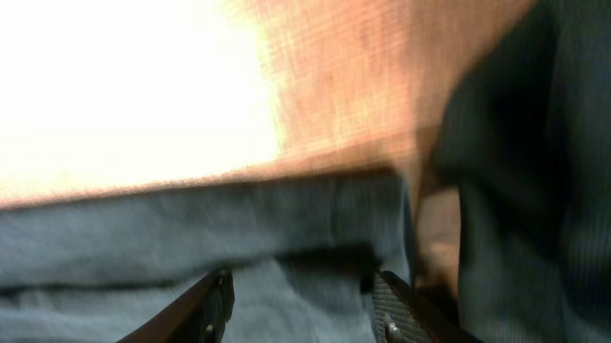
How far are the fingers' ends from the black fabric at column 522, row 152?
2.7 in
